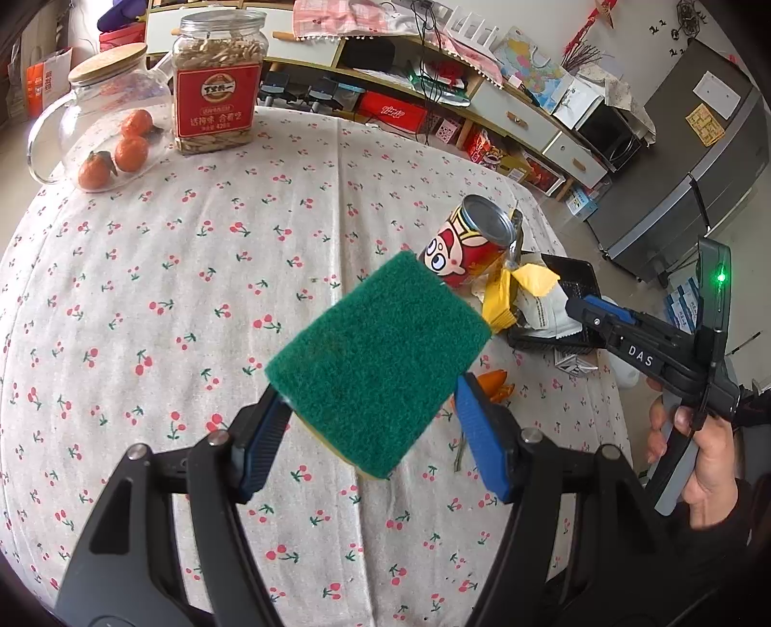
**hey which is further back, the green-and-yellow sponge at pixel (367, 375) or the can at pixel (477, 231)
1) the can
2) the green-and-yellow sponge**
1

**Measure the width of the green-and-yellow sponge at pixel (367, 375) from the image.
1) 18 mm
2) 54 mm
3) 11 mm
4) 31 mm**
2

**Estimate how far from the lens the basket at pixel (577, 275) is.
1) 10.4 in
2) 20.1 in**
1

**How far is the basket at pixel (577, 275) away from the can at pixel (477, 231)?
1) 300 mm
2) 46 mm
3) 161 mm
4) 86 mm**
3

